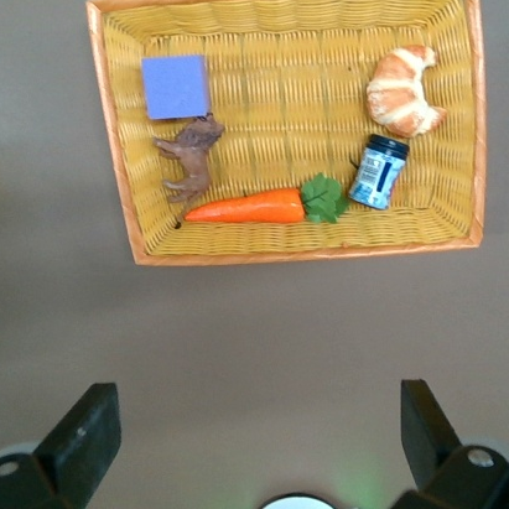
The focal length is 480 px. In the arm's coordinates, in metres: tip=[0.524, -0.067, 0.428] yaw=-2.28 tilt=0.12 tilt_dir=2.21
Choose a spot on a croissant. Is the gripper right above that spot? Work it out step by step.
Croissant: at (399, 107)
Where the gripper would land: (290, 183)
Offset right in the image ≈ 0.119 m
Offset up in the image ≈ 0.087 m
Image right, in the arm's axes = (cos(yaw), sin(yaw)) = (cos(-2.28), sin(-2.28)) = (-0.651, -0.759)
Image up, in the arm's axes = (-sin(yaw), cos(yaw)) = (0.759, -0.651)
Move = offset right × image right + offset up × image up = 0.119 × (-0.651, -0.759) + 0.087 × (0.759, -0.651) = (-0.011, -0.147) m
Target = tip + move = (0.524, -0.067) + (-0.011, -0.147) = (0.513, -0.214) m
Length of the move = √((-0.011)² + (-0.147)²) = 0.147 m
Lined up (within 0.02 m)? 0.147 ≥ 0.02, so no
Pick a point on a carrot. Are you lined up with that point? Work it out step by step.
Carrot: at (320, 200)
Where the gripper would land: (290, 183)
Offset right in the image ≈ 0.034 m
Offset up in the image ≈ -0.014 m
Image right, in the arm's axes = (cos(yaw), sin(yaw)) = (cos(-2.28), sin(-2.28)) = (-0.651, -0.759)
Image up, in the arm's axes = (-sin(yaw), cos(yaw)) = (0.759, -0.651)
Move = offset right × image right + offset up × image up = 0.034 × (-0.651, -0.759) + (-0.014) × (0.759, -0.651) = (-0.033, -0.017) m
Target = tip + move = (0.524, -0.067) + (-0.033, -0.017) = (0.491, -0.084) m
Length of the move = √((-0.033)² + (-0.017)²) = 0.037 m
Lined up (within 0.02 m)? 0.037 ≥ 0.02, so no
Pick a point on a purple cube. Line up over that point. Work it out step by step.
Purple cube: at (176, 84)
Where the gripper would land: (290, 183)
Offset right in the image ≈ -0.112 m
Offset up in the image ≈ 0.113 m
Image right, in the arm's axes = (cos(yaw), sin(yaw)) = (cos(-2.28), sin(-2.28)) = (-0.651, -0.759)
Image up, in the arm's axes = (-sin(yaw), cos(yaw)) = (0.759, -0.651)
Move = offset right × image right + offset up × image up = -0.112 × (-0.651, -0.759) + 0.113 × (0.759, -0.651) = (0.159, 0.011) m
Target = tip + move = (0.524, -0.067) + (0.159, 0.011) = (0.683, -0.056) m
Length of the move = √(0.159² + 0.011²) = 0.159 m
Already lined up (within 0.02 m)? 0.159 ≥ 0.02, so no
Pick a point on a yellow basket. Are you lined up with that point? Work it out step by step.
Yellow basket: at (292, 51)
Where the gripper would land: (290, 183)
Offset right in the image ≈ 0.006 m
Offset up in the image ≈ 0.150 m
Image right, in the arm's axes = (cos(yaw), sin(yaw)) = (cos(-2.28), sin(-2.28)) = (-0.651, -0.759)
Image up, in the arm's axes = (-sin(yaw), cos(yaw)) = (0.759, -0.651)
Move = offset right × image right + offset up × image up = 0.006 × (-0.651, -0.759) + 0.150 × (0.759, -0.651) = (0.110, -0.102) m
Target = tip + move = (0.524, -0.067) + (0.110, -0.102) = (0.634, -0.169) m
Length of the move = √(0.110² + (-0.102)²) = 0.150 m
Lined up (within 0.02 m)? 0.150 ≥ 0.02, so no
